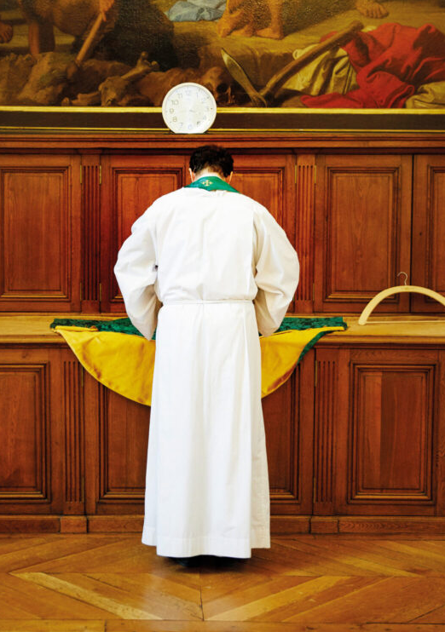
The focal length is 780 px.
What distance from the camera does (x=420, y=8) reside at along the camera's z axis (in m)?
4.62

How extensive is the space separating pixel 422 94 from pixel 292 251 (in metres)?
1.74

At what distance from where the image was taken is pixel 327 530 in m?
4.11

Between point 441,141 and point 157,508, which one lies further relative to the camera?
point 441,141

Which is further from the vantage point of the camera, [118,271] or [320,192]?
[320,192]

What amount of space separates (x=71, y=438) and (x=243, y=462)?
1025mm

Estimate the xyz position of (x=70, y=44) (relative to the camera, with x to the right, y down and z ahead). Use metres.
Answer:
(-0.92, -1.63, 4.61)

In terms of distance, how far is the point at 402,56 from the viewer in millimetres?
4678

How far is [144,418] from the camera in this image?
4.03 metres

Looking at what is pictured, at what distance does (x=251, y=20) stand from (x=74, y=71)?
111cm

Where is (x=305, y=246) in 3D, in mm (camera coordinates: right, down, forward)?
(496, -416, 4671)

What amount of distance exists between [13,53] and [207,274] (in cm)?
217

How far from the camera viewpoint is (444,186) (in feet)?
15.5

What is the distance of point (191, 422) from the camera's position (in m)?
3.47

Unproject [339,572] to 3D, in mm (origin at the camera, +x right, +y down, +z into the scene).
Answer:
(530, 1162, 3614)

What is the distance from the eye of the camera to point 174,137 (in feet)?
14.8

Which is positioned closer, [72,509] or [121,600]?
[121,600]

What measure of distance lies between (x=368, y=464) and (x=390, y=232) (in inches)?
57.0

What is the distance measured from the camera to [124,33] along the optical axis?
4.61m

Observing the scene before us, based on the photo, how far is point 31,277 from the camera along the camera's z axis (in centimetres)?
470

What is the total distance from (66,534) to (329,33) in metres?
3.23
